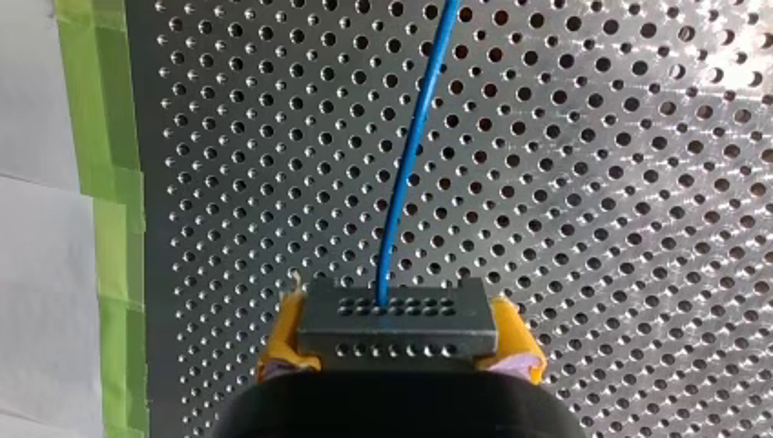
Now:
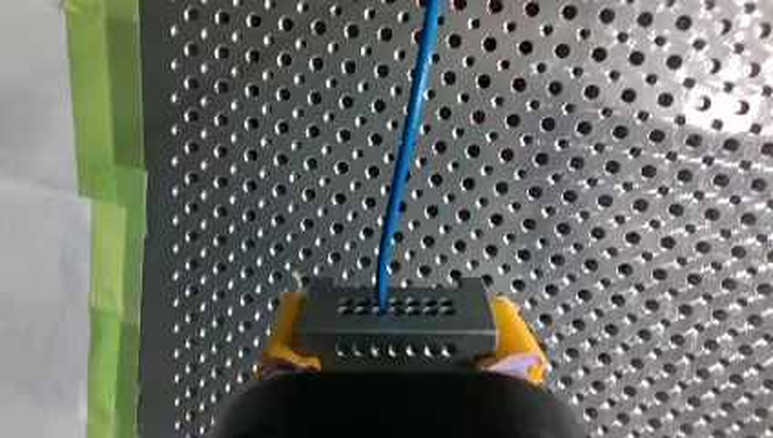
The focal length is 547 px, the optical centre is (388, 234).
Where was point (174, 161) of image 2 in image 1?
[167, 162]
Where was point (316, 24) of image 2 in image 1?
[295, 33]
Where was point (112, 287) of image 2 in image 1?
[116, 277]
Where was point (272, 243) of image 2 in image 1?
[262, 238]
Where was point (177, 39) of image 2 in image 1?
[165, 47]
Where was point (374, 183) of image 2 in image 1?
[356, 183]
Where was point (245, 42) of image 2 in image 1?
[229, 51]
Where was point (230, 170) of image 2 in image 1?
[220, 171]
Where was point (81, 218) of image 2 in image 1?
[83, 214]
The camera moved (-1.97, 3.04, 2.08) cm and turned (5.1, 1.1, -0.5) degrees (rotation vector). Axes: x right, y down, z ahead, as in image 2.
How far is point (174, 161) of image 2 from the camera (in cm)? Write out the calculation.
In image 1: (167, 162)
Lens distortion: small
Without the rotation = (167, 162) rotated by (-5.1, -1.1, 0.5) degrees = (157, 209)
Disparity in y = 209 - 161 = 48 px
Pixels from centre = 209 - 234 = -25 px
Depth = (focal length × move down - pixels from centre × move ahead) / disparity = (547 × 3.04 - (-25) × 2.08) / 48 = (1662.88 - (-52)) / 48 = 1714.88 / 48 = 35.7 cm
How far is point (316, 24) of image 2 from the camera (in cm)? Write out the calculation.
In image 1: (295, 33)
Lens distortion: small
Without the rotation = (295, 33) rotated by (-5.1, -1.1, 0.5) degrees = (288, 85)
Disparity in y = 85 - 24 = 61 px
Pixels from centre = 85 - 234 = -149 px
Depth = (focal length × move down - pixels from centre × move ahead) / disparity = (547 × 3.04 - (-149) × 2.08) / 61 = (1662.88 - (-309.92)) / 61 = 1972.8 / 61 = 32.3 cm
